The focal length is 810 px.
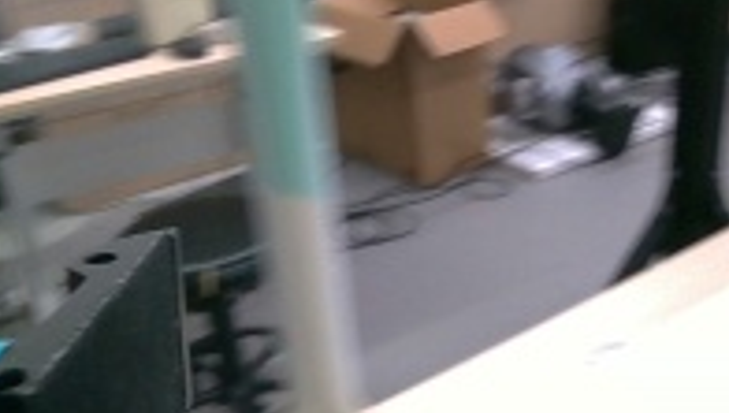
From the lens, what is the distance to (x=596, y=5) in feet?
11.08

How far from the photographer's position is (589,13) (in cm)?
336.6

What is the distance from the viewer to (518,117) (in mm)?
2775

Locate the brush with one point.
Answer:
[321,411]

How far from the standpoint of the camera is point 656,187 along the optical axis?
238.1cm

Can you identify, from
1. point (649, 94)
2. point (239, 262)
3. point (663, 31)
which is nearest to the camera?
point (239, 262)

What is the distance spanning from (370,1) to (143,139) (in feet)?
3.13

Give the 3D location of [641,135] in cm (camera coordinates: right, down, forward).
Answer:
(95.0, -24.1, 274.3)

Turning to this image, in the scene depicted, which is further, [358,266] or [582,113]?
[582,113]

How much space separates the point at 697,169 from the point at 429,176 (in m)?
1.15

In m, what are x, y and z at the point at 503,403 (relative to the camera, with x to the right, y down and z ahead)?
(0.099, 0.140, 0.565)

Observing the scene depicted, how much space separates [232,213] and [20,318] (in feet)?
2.96

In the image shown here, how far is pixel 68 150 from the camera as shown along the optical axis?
6.363 feet

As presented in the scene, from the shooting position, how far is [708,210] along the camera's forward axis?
146.0 centimetres

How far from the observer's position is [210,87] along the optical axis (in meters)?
2.10

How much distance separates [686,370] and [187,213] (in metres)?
1.01

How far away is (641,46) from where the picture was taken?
3238 mm

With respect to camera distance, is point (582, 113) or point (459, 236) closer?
point (459, 236)
